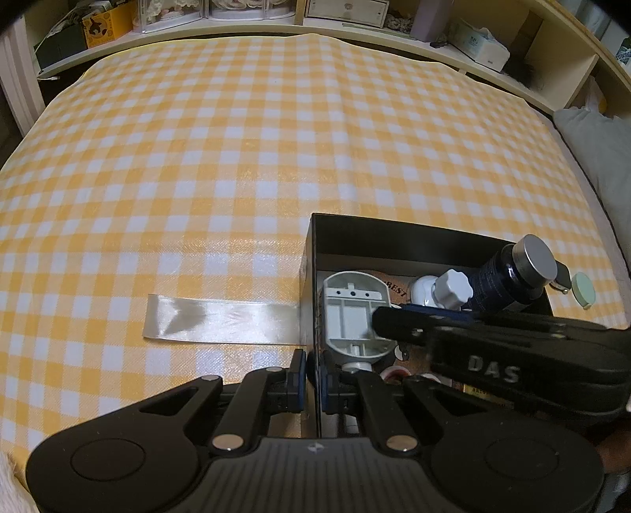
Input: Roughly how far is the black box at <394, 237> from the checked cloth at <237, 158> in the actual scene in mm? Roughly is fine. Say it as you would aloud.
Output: One hundred seventy-two millimetres.
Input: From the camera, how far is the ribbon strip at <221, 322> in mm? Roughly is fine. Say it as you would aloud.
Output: Two hundred two millimetres.
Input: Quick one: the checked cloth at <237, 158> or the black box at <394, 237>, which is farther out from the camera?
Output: The checked cloth.
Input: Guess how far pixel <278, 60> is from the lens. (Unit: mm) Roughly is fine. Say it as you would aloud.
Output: Three hundred forty-four millimetres.
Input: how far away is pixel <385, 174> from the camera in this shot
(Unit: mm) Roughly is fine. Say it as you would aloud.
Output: Two hundred eighty-seven millimetres.
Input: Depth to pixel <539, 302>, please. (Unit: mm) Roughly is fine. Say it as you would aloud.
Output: One hundred ninety-five millimetres.
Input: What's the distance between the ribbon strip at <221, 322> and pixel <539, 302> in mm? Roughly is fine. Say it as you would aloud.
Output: Two hundred fifty-six millimetres.
